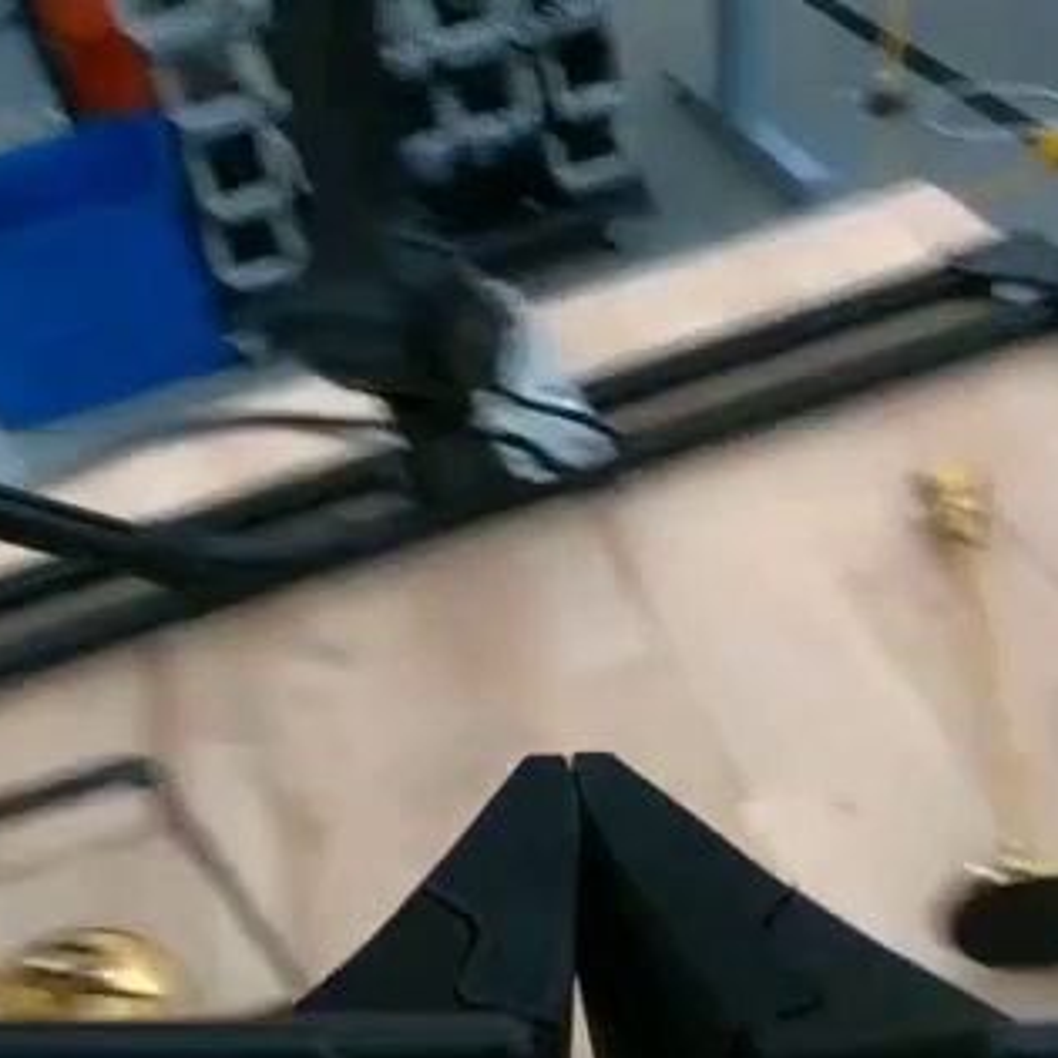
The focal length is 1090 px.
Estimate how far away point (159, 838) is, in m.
0.510
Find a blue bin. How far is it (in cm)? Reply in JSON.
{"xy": [45, 250], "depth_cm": 199.5}
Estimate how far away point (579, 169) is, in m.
2.215
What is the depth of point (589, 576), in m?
0.568
